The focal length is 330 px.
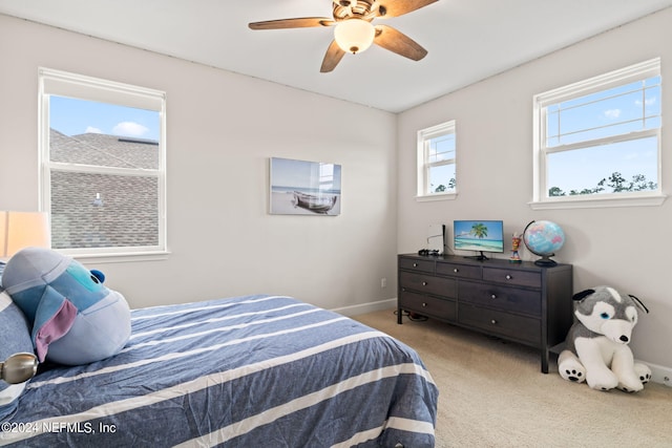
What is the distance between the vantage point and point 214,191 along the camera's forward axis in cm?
328

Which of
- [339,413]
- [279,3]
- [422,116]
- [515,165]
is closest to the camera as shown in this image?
[339,413]

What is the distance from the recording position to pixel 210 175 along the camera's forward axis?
10.7 ft

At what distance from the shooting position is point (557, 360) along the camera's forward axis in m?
2.80

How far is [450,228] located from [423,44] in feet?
6.53

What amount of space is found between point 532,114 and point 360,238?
2.28 meters

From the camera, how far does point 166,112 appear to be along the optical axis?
3.04 m

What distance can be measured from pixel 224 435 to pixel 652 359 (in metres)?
3.03

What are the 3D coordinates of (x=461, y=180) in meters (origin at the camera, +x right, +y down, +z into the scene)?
(1.44, -0.49, 3.80)

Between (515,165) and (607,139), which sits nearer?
(607,139)

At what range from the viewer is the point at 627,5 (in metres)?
2.35

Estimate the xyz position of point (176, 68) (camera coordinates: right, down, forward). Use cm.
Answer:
(-148, -144, 309)

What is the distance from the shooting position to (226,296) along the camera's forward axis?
3346 millimetres

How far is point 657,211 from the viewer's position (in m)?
2.43

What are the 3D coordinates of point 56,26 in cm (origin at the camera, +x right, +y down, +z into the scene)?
(-218, -154, 259)

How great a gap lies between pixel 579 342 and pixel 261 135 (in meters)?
3.37

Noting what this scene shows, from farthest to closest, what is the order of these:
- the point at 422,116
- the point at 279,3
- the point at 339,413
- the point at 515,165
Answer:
the point at 422,116 → the point at 515,165 → the point at 279,3 → the point at 339,413

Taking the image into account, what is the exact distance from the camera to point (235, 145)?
339 cm

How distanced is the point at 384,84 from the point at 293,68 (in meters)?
1.03

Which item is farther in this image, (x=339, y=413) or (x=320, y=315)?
(x=320, y=315)

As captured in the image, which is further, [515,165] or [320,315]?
[515,165]

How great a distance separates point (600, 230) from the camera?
8.90ft

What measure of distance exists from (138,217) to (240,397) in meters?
2.40
